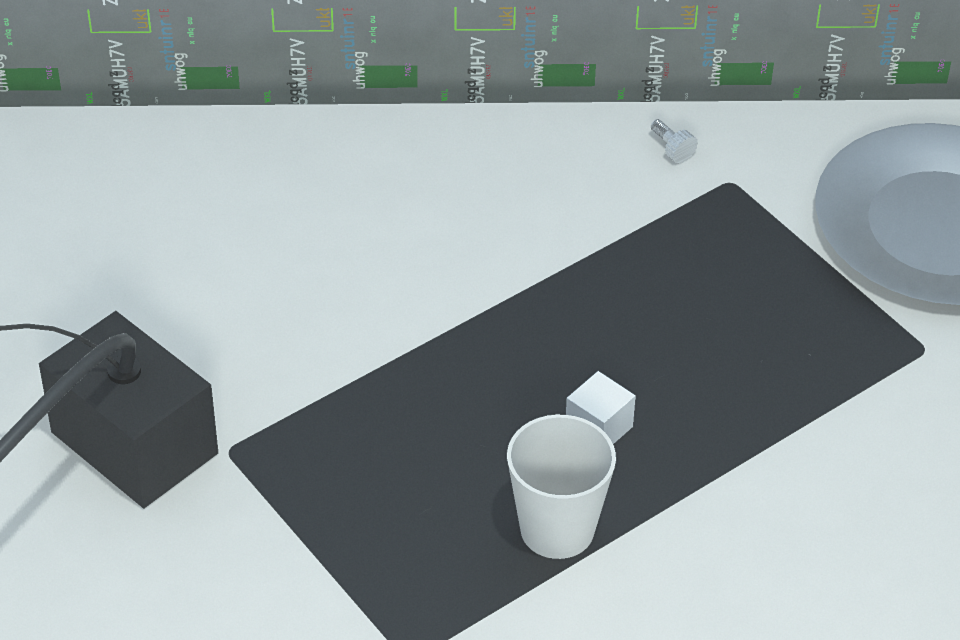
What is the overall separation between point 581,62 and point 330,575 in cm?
66.9

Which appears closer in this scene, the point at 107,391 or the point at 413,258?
the point at 107,391

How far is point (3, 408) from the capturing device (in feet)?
6.436

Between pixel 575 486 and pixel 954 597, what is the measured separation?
0.302m

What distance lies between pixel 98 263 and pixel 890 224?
68.8 centimetres

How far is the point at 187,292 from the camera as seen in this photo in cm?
205.3

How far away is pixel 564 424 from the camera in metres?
1.846

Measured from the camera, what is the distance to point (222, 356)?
78.87 inches

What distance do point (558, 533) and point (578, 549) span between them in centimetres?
3.6

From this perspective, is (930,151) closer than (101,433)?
No

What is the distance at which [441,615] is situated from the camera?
1.825 metres

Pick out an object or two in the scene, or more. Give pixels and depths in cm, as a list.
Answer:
- cup (560, 470): 187.6 cm
- bolt (676, 141): 214.9 cm

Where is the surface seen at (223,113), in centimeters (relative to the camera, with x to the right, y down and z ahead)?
(-23.4, -18.9, 220.7)

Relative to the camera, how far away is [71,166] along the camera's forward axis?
2157 mm

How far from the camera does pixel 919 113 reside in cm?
221.7

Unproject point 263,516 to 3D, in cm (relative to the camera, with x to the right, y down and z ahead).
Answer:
(-16.9, 15.4, 188.9)

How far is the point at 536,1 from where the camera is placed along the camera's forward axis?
88.59 inches

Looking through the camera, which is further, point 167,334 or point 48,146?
point 48,146
